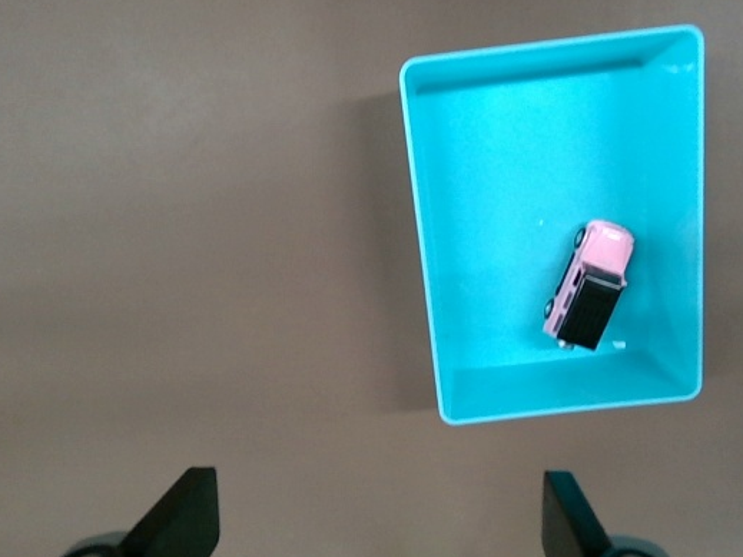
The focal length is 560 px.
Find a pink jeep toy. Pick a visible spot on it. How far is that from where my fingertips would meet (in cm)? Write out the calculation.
Where the fingertips would meet: at (386, 483), depth ≈ 16.4 cm
Pink jeep toy: at (577, 314), depth ≈ 48.0 cm
Ahead = object depth - fingertip depth = 48.0 - 16.4 = 31.6 cm
Right of the fingertips ≈ 14.4 cm
Down from the fingertips ≈ -3.1 cm
Total distance = √(ahead² + right² + down²) = √(31.6² + 14.4² + (-3.1)²) = 34.9 cm
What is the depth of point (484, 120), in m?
0.500
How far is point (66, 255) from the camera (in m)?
0.535
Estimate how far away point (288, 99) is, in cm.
49.5
